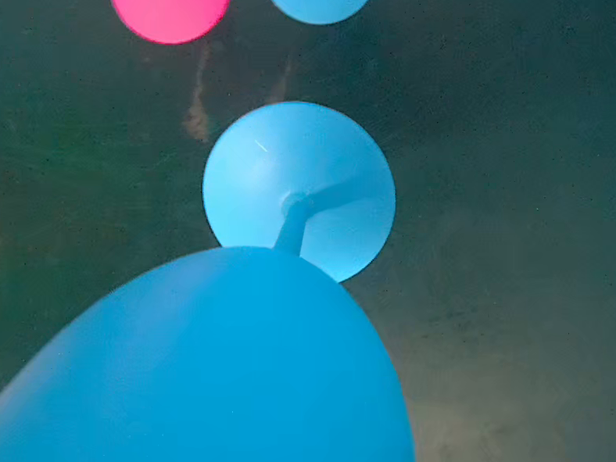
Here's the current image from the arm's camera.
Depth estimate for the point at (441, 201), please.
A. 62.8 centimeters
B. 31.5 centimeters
B

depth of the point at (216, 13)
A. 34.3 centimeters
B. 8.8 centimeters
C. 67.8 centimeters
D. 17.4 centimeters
A

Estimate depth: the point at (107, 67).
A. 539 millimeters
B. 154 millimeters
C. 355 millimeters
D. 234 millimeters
C

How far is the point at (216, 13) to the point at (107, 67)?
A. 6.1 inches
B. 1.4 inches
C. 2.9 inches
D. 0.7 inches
C

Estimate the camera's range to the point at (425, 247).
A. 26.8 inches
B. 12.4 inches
B

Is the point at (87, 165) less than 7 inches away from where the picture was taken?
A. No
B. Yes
A

